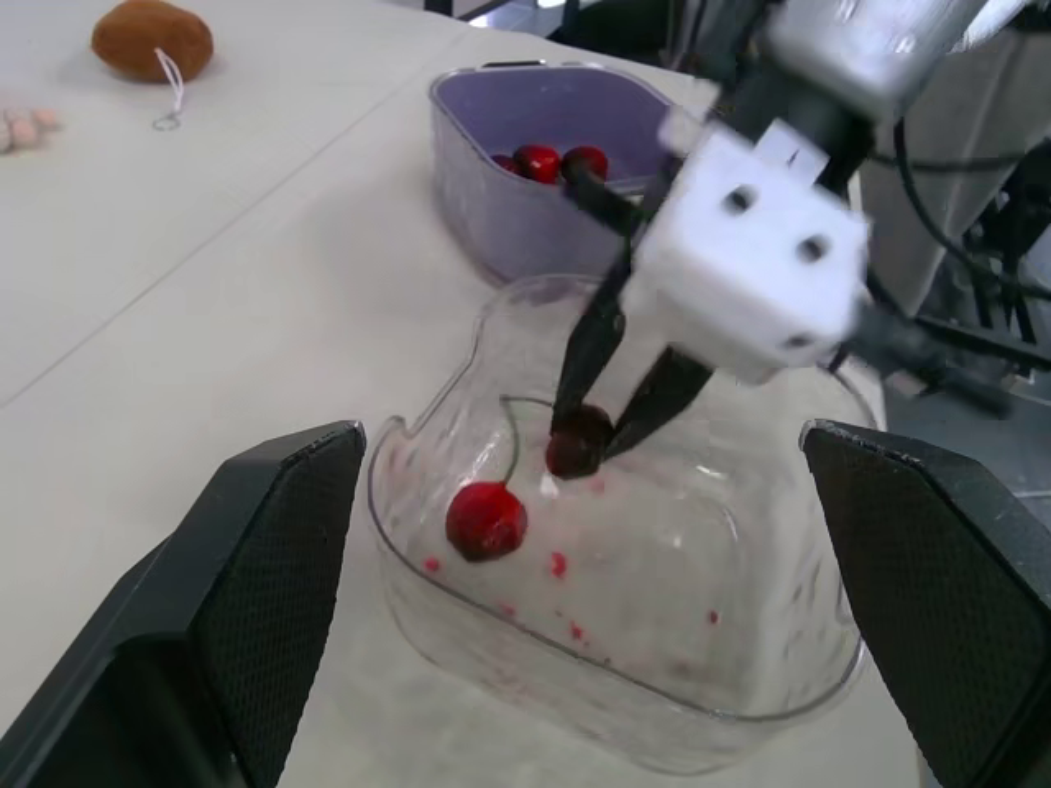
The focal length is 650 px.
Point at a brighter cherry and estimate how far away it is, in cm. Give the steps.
Position in the image: (486, 521)
Endpoints: (445, 522), (526, 522)
Size in pixels = 526 − 445 = 81 px
True size ≈ 3.2 cm
Depth = focal length × true size / size in pixels = 650 × 3.2 / 81 = 25.7 cm
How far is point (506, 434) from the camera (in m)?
0.29
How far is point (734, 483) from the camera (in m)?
0.30
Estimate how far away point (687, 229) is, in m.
0.12
